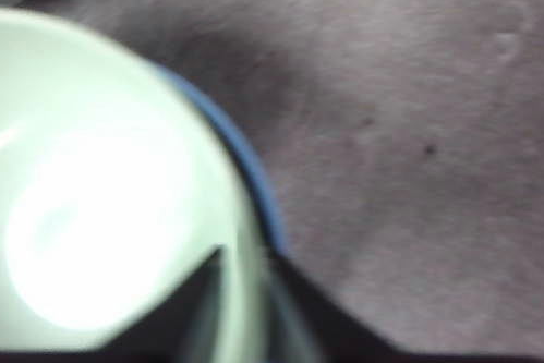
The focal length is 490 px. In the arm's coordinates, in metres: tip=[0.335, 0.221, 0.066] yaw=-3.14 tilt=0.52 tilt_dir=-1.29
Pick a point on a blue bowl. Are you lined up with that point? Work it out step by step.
Blue bowl: at (258, 197)
Spot straight below the gripper: (243, 256)
Offset right in the picture ~ 0.002 m
Offset up in the picture ~ 0.017 m
Picture right, in the arm's axes = (cos(yaw), sin(yaw)) = (cos(-3.14), sin(-3.14)) = (-1.000, -0.002)
Picture up, in the arm's axes = (-sin(yaw), cos(yaw)) = (0.002, -1.000)
Move = offset right * picture right + offset up * picture up = 0.002 * (-1.000, -0.002) + 0.017 * (0.002, -1.000) = (-0.002, -0.017) m
New position = tip + move = (0.335, 0.221) + (-0.002, -0.017) = (0.333, 0.204) m
Length of the move = sqrt((-0.002)**2 + (-0.017)**2) = 0.017 m
Lined up (within 0.02 m)? 0.017 < 0.02, so yes
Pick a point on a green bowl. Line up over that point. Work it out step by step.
Green bowl: at (50, 206)
Spot straight below the gripper: (243, 256)
Offset right in the picture ~ -0.074 m
Offset up in the picture ~ 0.014 m
Picture right, in the arm's axes = (cos(yaw), sin(yaw)) = (cos(-3.14), sin(-3.14)) = (-1.000, -0.002)
Picture up, in the arm's axes = (-sin(yaw), cos(yaw)) = (0.002, -1.000)
Move = offset right * picture right + offset up * picture up = -0.074 * (-1.000, -0.002) + 0.014 * (0.002, -1.000) = (0.074, -0.014) m
New position = tip + move = (0.335, 0.221) + (0.074, -0.014) = (0.409, 0.207) m
Length of the move = sqrt(0.074**2 + (-0.014)**2) = 0.075 m
Lined up before moving (within 0.02 m)? 0.075 >= 0.02, so no
